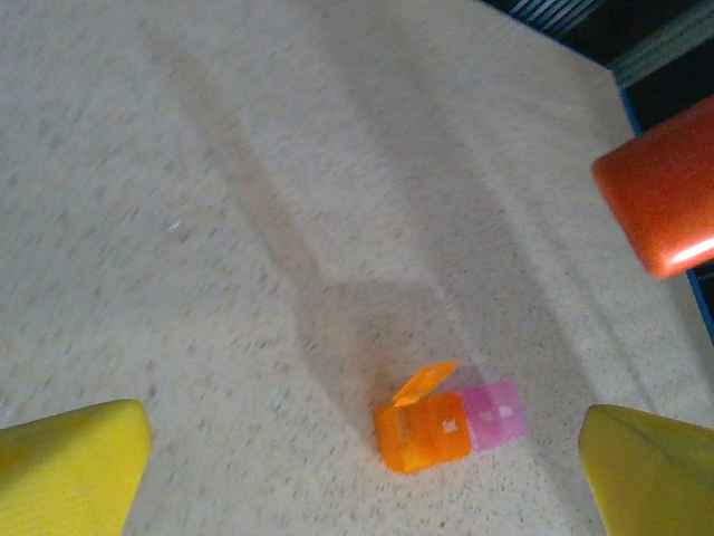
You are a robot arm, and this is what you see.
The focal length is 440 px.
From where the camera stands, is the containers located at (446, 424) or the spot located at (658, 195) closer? the spot located at (658, 195)
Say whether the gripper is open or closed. The gripper is open, with its two fingers far apart.
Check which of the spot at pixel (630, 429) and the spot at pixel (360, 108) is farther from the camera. the spot at pixel (360, 108)
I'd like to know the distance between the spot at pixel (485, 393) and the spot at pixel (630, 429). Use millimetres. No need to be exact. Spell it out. two hundred thirty-two millimetres
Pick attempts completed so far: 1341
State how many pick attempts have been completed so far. 1341 pick attempts have been completed so far.
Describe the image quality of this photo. The photo is somewhat blurry and grainy, with soft, dim lighting.
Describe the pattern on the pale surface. The pale surface is covered in small brown and grey speckles.
